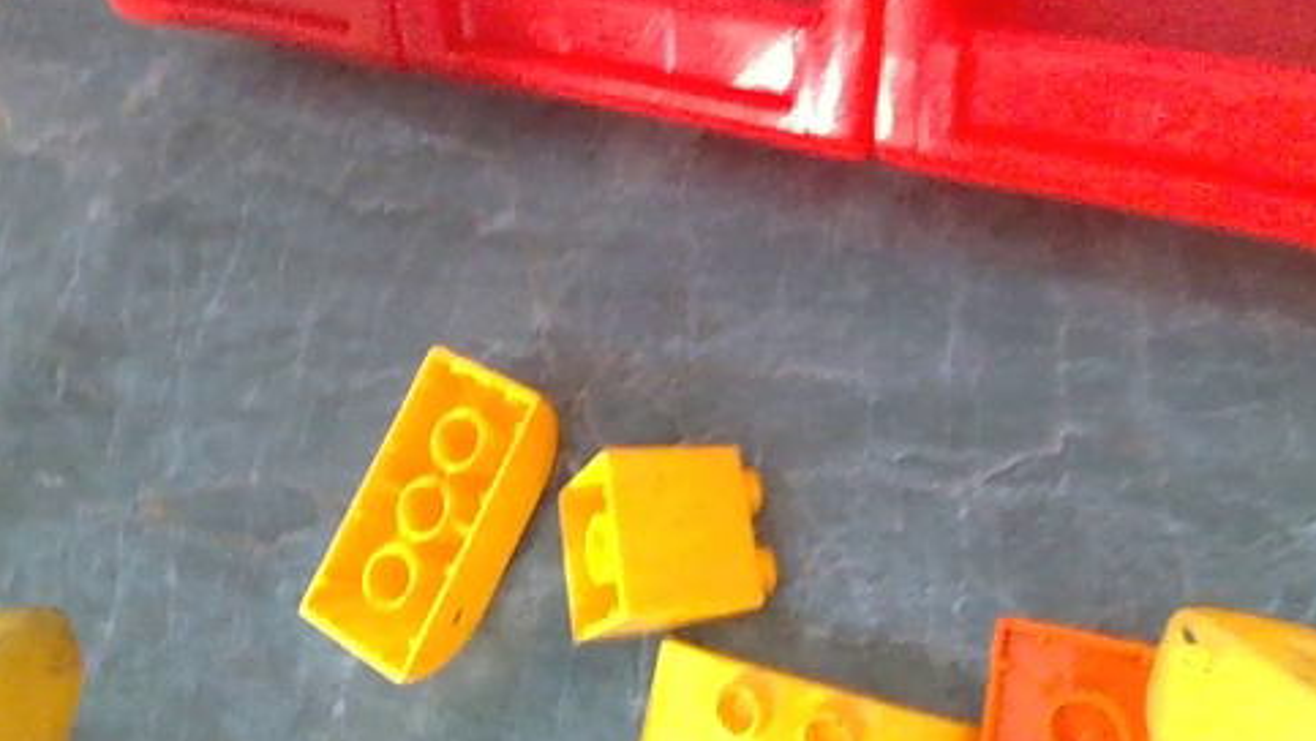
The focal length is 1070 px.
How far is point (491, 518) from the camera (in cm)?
22.3
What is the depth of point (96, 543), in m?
0.290
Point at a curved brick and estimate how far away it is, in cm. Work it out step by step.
Location: (431, 510)
Opposite edges: (365, 663), (508, 378)
Span in the image = sqrt((508 - 365)**2 + (663 - 378)**2) = 319 px
True span ~ 6.5 cm
Distance from the camera = focal length * true span / span in the image = 1070 * 6.5 / 319 = 21.8 cm
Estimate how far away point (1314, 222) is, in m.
0.169
